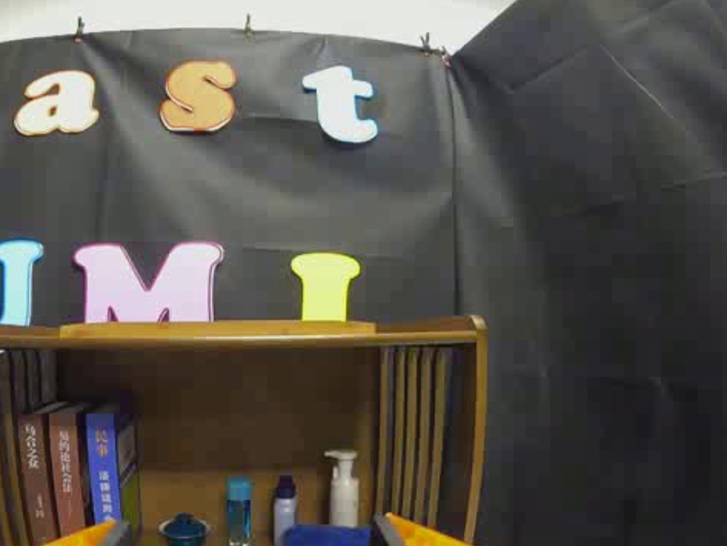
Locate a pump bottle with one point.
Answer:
[343, 489]

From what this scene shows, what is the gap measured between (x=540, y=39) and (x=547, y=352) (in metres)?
0.817

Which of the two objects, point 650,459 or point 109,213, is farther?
point 109,213

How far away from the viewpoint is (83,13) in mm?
1093

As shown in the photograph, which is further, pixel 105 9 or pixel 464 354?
pixel 105 9

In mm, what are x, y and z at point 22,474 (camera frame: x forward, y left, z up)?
(455, 400, -275)

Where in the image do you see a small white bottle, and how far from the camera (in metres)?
(286, 512), 0.599 metres

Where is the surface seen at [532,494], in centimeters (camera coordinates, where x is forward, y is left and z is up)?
(93.4, -38.4, -51.5)

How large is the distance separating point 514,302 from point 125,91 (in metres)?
1.070

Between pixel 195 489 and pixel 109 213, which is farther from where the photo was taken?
pixel 109 213

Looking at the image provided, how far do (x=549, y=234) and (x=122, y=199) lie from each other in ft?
3.033

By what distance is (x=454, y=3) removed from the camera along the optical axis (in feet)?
4.732

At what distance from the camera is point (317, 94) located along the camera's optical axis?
47.37 inches

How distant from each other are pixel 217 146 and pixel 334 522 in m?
0.929

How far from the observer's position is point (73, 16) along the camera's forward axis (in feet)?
3.547

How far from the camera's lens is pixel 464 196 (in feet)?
4.031

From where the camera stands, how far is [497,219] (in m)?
1.171

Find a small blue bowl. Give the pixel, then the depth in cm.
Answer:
[183,532], 54.4 cm

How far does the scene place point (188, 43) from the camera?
113.8 cm

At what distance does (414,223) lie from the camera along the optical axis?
1.193 metres
